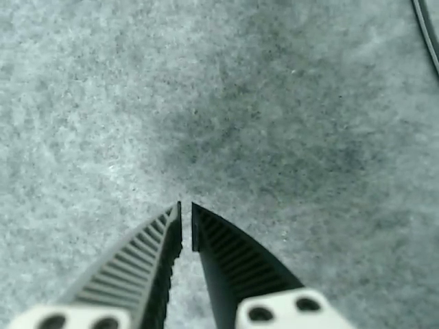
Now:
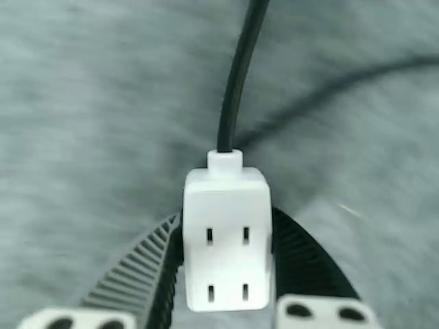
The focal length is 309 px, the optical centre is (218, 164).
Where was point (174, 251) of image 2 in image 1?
on the gripper
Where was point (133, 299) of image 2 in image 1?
on the gripper
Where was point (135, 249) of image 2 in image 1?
on the gripper
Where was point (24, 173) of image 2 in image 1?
out of view
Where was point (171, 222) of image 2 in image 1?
on the gripper
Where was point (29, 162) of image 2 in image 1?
out of view
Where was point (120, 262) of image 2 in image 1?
on the gripper
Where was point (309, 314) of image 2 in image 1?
on the gripper
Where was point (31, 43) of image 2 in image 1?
out of view
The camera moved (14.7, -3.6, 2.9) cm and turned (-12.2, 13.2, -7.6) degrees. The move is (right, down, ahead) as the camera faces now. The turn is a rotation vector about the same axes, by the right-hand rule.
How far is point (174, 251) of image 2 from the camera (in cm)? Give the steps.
In image 1: it moves with the camera, so can't triangulate
Estimated depth ≈ 10.2 cm
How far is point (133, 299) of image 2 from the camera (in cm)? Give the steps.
In image 1: it moves with the camera, so can't triangulate
Estimated depth ≈ 7.7 cm
